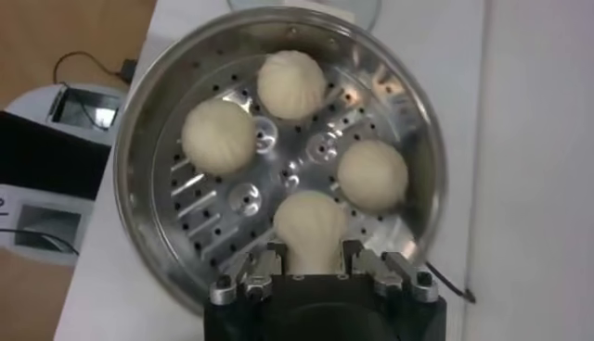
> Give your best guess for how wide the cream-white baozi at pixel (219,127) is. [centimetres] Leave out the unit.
7.3
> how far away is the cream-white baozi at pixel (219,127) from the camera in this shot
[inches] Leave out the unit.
11.7
